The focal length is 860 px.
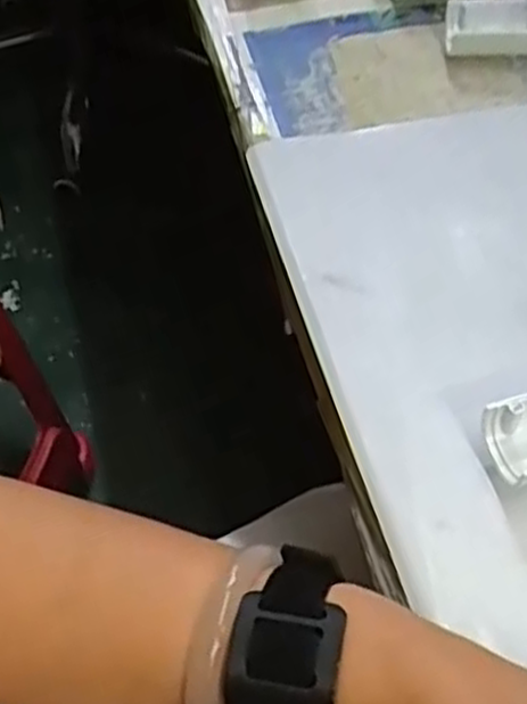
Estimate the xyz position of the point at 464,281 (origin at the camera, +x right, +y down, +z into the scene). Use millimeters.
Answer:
(97, -33, 414)

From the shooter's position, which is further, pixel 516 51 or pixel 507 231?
pixel 516 51

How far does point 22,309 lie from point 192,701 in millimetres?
1176

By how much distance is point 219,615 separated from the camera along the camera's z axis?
281mm

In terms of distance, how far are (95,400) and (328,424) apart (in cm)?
108.9

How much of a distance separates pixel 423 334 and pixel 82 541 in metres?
0.19

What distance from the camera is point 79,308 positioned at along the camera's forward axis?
1377mm

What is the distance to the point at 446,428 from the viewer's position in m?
0.37

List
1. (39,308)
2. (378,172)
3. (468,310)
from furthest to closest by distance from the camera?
(39,308) → (378,172) → (468,310)

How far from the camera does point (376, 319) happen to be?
0.41m

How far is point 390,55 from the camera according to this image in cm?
52.6

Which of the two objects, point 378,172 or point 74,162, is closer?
point 378,172

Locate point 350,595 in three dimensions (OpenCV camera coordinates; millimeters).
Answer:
(29, 82, 285)

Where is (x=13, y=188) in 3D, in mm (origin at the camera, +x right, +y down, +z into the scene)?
(-410, -266, 1422)

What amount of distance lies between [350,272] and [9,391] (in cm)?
83.5

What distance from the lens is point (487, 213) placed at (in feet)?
1.43

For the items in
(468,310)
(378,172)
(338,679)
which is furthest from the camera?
(378,172)

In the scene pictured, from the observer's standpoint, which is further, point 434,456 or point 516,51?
point 516,51

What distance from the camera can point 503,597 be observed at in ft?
1.07

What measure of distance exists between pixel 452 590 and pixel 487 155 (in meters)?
0.25

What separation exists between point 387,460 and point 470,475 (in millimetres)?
35

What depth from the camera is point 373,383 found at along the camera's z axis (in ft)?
1.28

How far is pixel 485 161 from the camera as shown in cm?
46.2
